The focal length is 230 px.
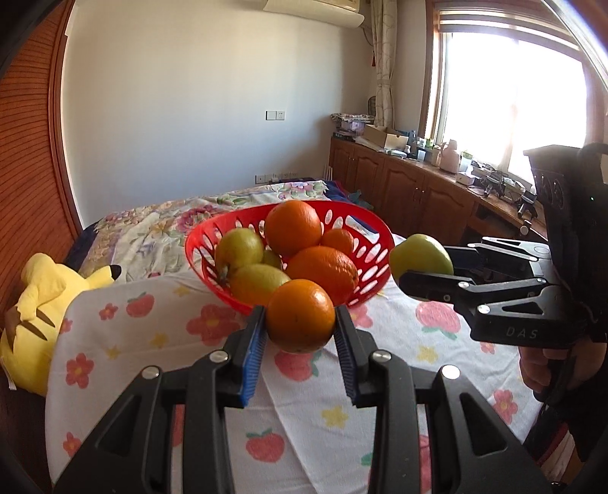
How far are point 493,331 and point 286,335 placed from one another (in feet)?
0.354

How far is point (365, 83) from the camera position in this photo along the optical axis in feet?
6.160

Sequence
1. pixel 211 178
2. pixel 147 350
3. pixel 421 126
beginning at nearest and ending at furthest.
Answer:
pixel 147 350, pixel 421 126, pixel 211 178

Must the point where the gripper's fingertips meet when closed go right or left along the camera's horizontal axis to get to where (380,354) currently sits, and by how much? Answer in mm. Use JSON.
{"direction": "right", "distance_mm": 30}

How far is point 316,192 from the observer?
137.1 centimetres

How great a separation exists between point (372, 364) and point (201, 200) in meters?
1.298

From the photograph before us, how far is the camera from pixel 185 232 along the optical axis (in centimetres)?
94.6

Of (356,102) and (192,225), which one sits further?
(356,102)

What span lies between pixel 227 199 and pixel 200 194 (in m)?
0.893

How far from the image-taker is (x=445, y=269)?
150 mm

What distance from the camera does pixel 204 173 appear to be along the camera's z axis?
183.7 cm

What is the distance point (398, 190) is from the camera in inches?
61.10

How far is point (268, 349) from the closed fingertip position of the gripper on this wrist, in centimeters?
14.6

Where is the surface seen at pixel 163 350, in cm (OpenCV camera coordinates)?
(-16.5, 11.7, 22.6)

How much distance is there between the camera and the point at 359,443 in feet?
0.523

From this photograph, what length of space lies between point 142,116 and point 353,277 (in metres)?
2.018

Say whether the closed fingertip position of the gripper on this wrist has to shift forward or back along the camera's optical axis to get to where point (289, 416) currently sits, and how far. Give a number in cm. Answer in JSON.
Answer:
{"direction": "forward", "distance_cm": 5.3}

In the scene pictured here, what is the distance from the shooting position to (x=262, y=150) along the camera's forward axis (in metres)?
1.942

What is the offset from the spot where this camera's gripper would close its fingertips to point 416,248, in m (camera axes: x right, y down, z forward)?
(0.084, -0.037, 0.026)

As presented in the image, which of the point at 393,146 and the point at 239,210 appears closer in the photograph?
the point at 239,210

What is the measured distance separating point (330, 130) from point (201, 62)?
1.383 m

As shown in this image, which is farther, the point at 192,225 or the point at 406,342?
the point at 192,225

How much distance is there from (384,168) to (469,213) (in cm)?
76.0

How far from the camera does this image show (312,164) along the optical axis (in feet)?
7.319

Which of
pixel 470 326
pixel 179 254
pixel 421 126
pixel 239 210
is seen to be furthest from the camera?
pixel 421 126

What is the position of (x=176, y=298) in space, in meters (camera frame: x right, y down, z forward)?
(-0.180, 0.066, 0.297)

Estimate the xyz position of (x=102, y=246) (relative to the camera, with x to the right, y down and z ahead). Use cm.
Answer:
(-87.4, -2.4, 74.4)
